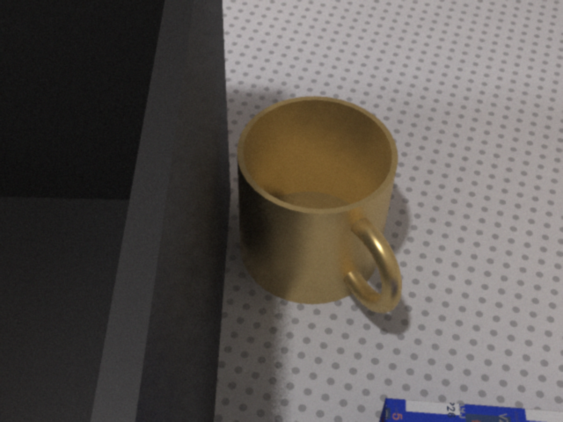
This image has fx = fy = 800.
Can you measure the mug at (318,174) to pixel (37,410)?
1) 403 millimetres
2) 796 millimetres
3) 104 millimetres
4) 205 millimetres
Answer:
4
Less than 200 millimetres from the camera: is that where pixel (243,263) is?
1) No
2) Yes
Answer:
1
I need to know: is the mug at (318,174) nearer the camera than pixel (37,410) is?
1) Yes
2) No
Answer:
2
